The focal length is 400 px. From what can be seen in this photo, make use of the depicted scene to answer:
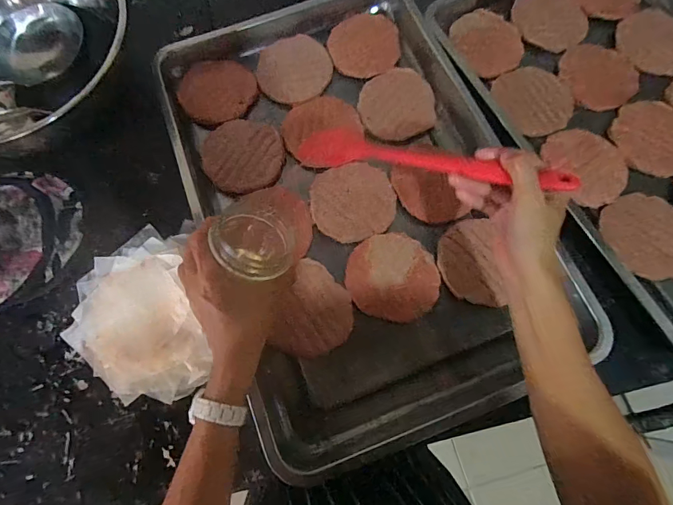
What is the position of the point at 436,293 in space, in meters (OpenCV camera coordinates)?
(0.120, 0.049, 0.491)

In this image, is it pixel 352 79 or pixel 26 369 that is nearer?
pixel 26 369

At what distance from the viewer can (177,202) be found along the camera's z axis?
0.535 meters

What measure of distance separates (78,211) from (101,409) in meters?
0.252

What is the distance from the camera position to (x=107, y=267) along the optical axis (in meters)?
0.473

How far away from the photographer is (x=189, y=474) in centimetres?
31.1

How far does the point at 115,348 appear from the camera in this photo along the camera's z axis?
45.1cm

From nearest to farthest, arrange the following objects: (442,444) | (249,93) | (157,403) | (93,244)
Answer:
(157,403), (93,244), (249,93), (442,444)

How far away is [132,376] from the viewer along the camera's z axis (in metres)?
0.445

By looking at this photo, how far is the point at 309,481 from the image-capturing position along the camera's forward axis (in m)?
0.380

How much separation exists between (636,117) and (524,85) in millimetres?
155

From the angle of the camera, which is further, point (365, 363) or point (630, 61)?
point (630, 61)

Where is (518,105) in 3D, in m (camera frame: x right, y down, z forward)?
(0.257, -0.211, 0.577)

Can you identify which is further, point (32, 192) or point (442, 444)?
point (442, 444)

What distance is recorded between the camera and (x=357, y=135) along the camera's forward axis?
1.799 feet

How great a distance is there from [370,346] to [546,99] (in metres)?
0.431

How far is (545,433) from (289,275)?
0.264m

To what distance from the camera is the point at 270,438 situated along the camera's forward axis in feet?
1.299

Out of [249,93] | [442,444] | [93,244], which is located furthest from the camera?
[442,444]

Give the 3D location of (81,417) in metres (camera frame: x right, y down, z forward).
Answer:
(-0.297, 0.192, 0.448)

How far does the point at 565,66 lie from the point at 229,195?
52.5 centimetres

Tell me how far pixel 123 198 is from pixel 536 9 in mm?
710

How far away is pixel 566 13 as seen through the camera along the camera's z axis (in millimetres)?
644
